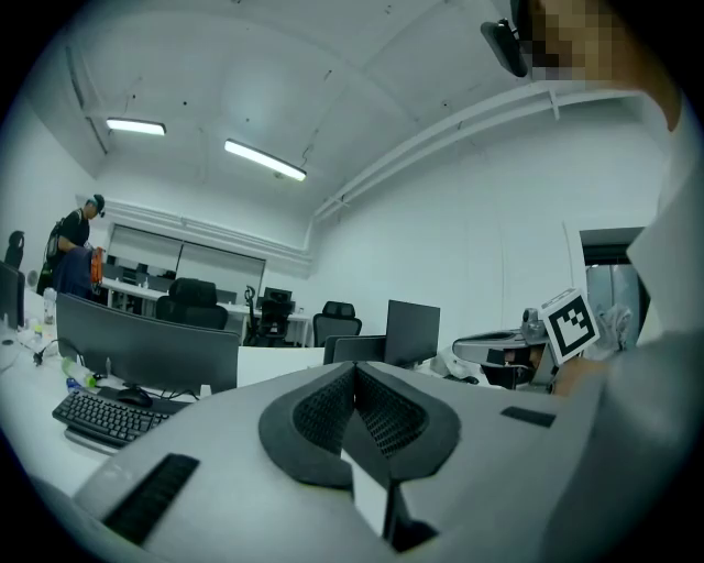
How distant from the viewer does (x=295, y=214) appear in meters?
3.315

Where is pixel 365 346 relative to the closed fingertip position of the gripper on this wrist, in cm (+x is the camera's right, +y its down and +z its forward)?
(5.4, 28.6, 70.5)

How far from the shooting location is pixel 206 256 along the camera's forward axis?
2.643 meters

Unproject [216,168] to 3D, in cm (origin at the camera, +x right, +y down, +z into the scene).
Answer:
(-264.7, -216.7, 227.9)

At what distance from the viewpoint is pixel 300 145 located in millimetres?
2070

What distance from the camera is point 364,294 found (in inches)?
88.19

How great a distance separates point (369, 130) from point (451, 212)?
1.591m

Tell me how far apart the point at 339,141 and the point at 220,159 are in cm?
220.6

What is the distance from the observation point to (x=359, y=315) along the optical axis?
2249 mm

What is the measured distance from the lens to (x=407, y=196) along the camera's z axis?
1936 mm

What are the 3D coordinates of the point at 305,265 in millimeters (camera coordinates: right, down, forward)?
(-1137, -362, 3800)

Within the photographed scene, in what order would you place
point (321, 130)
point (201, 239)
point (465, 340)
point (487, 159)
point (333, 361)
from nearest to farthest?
point (465, 340)
point (333, 361)
point (487, 159)
point (321, 130)
point (201, 239)

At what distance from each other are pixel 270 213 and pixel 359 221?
1840 mm

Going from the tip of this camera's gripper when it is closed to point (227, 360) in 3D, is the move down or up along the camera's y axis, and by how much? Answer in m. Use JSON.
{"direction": "down", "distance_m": 0.224}

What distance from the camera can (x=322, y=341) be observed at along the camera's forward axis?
165.3 centimetres

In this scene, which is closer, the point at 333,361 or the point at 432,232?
the point at 333,361

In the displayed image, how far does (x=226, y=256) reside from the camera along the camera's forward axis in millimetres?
2882

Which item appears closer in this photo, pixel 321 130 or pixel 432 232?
pixel 432 232

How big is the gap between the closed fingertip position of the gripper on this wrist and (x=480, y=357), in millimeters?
172

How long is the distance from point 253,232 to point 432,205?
3035 mm

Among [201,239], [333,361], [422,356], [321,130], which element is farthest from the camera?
[201,239]

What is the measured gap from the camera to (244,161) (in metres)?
2.249

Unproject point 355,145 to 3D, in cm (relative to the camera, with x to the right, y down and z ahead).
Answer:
(3.3, -199.4, 204.4)

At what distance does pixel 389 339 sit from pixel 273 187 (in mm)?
3658

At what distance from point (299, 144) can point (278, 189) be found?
1.291 m

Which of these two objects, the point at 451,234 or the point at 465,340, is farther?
the point at 451,234

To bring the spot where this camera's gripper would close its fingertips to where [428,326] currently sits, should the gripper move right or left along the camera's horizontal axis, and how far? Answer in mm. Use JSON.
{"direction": "right", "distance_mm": 486}
